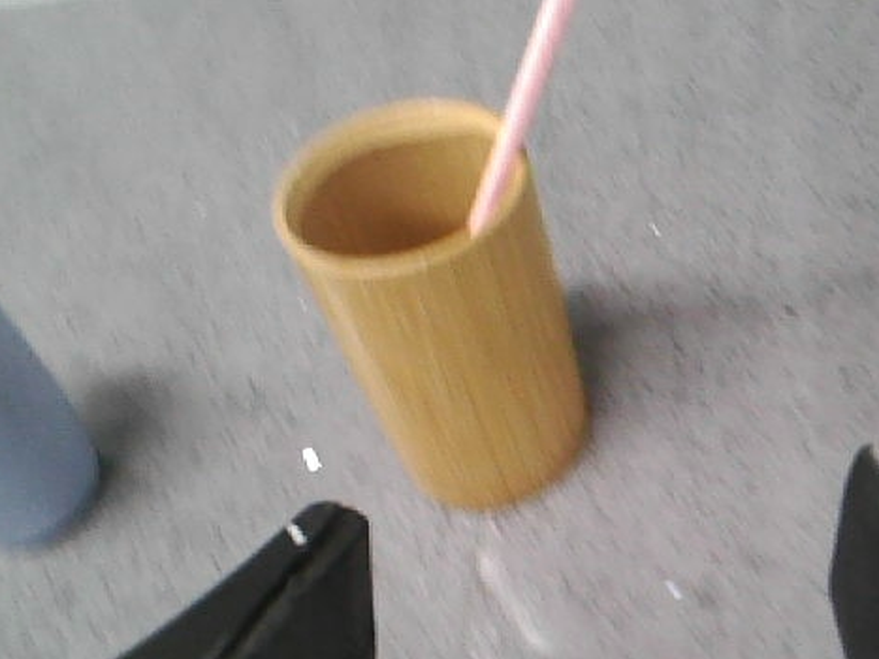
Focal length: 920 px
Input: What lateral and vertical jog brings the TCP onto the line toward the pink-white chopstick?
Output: Left 2.4cm, up 2.2cm
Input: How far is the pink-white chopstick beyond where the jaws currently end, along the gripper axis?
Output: 18.3cm
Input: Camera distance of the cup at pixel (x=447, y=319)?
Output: 27.7cm
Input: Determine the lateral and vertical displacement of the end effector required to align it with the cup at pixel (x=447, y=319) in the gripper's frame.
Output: Left 4.3cm, down 3.0cm
